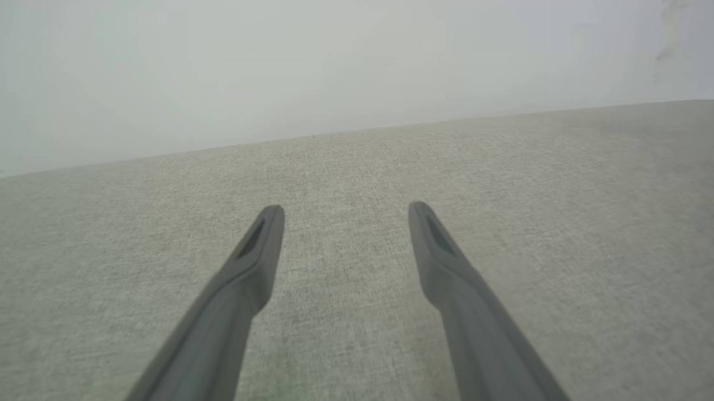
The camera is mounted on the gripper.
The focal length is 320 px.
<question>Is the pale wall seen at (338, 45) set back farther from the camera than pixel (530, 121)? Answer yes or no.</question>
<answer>yes</answer>
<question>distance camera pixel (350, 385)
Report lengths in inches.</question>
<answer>4.3 inches</answer>
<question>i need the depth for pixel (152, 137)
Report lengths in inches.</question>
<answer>17.8 inches</answer>
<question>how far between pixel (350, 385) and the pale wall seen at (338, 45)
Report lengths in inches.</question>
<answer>16.8 inches</answer>
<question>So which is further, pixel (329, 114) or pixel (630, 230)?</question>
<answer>pixel (329, 114)</answer>
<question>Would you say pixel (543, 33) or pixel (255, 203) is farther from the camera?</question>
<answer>pixel (543, 33)</answer>
